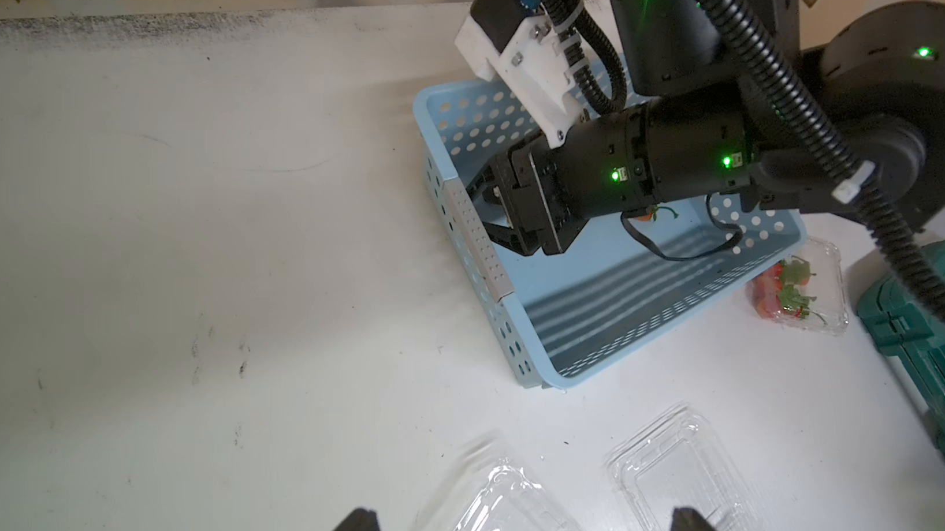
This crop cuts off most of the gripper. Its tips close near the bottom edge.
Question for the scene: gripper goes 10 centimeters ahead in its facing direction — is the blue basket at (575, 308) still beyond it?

yes

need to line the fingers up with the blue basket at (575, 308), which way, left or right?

right

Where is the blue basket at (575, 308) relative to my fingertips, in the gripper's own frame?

right by 4.4 centimeters; down by 6.8 centimeters; forward by 24.5 centimeters

